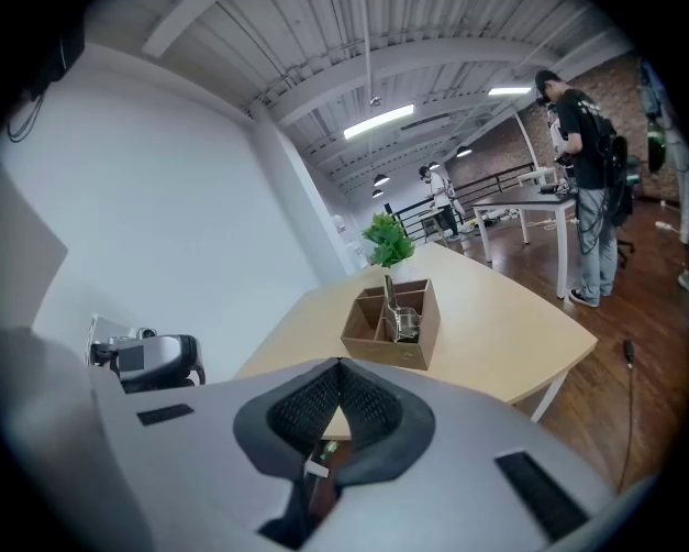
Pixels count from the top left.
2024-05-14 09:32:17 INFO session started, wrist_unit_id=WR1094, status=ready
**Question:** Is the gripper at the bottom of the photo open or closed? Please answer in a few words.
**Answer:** Closed, with tips together

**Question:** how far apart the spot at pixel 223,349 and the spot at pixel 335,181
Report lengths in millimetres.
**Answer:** 5067

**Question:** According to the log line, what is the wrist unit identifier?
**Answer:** The wrist unit identifier is WR1094.

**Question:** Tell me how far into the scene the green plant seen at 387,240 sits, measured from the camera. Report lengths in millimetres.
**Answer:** 602

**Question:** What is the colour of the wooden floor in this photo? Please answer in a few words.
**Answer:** Reddish brown

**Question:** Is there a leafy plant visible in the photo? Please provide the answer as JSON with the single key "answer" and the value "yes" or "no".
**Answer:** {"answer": "yes"}

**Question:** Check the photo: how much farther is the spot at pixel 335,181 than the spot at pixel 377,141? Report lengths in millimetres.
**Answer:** 1051

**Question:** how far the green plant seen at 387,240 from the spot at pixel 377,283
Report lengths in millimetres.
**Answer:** 261

